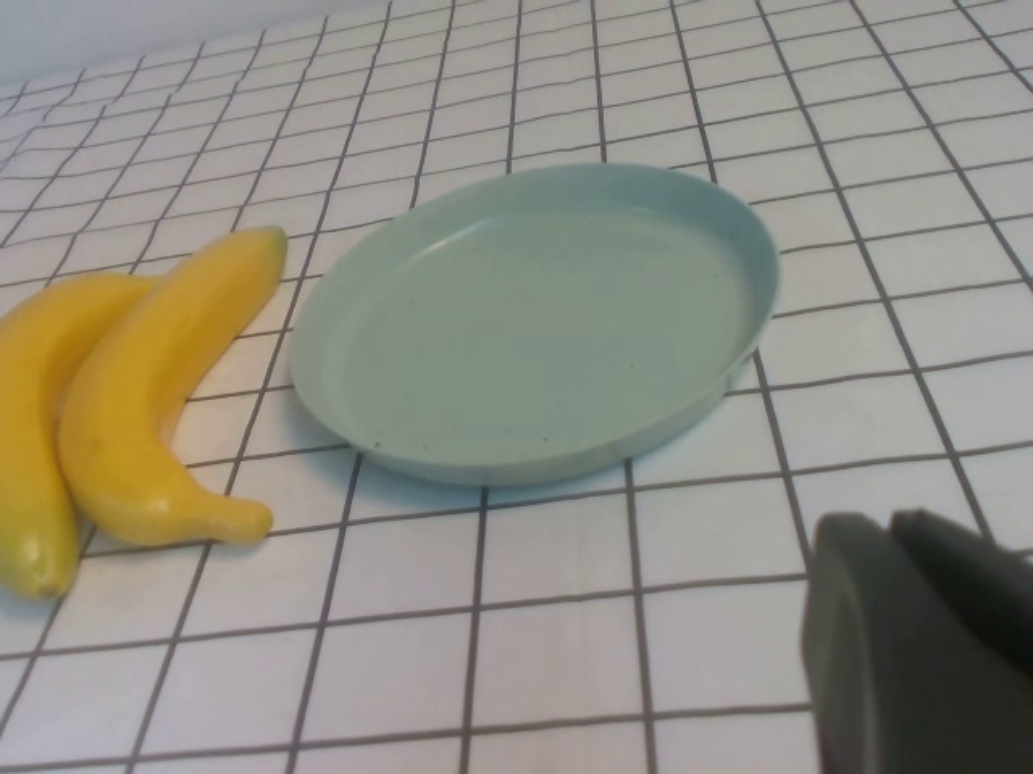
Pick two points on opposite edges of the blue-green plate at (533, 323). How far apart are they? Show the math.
Actual span ≈ 19.4 cm
Edges: (296, 386), (779, 266)
Span in pixels = √((779 - 296)² + (386 - 266)²) = 498 px
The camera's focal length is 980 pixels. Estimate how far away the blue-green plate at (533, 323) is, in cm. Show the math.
Distance from the camera = focal length × actual span / span in pixels = 980 × 19.4 / 498 = 38.2 cm
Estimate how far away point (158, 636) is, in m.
0.33
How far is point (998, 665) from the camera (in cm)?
7.7
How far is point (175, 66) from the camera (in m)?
0.76
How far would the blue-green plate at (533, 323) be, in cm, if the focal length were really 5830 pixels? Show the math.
Distance from the camera = focal length × actual span / span in pixels = 5830 × 19.4 / 498 = 227.1 cm
